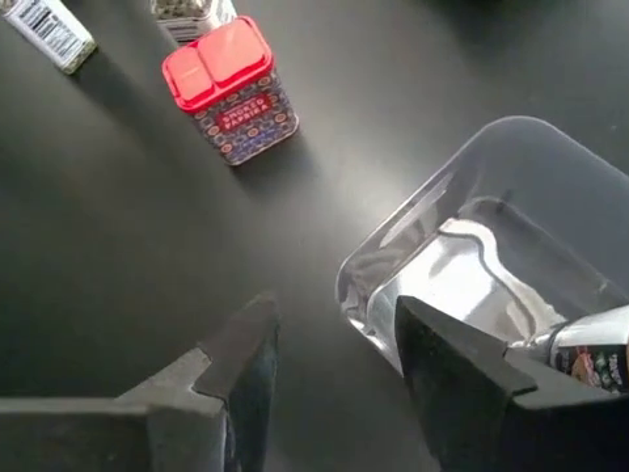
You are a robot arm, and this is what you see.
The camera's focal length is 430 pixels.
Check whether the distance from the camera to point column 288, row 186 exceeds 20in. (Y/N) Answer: N.
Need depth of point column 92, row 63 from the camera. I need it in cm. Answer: 40.4cm.
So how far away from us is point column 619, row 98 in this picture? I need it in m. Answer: 0.303m.
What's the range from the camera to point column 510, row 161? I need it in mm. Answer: 247mm.
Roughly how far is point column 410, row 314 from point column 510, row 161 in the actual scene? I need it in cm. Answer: 18.8cm.
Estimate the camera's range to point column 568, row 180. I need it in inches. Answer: 9.2in.
